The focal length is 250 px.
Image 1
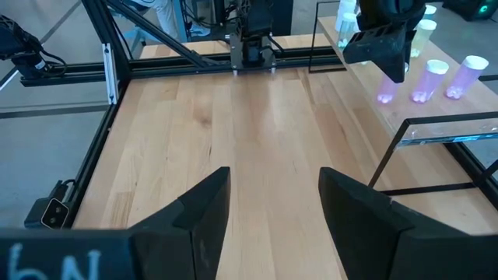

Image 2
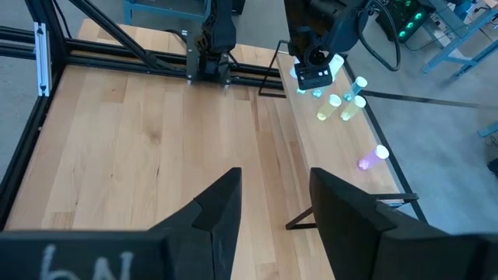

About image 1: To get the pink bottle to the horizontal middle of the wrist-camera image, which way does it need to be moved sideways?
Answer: left
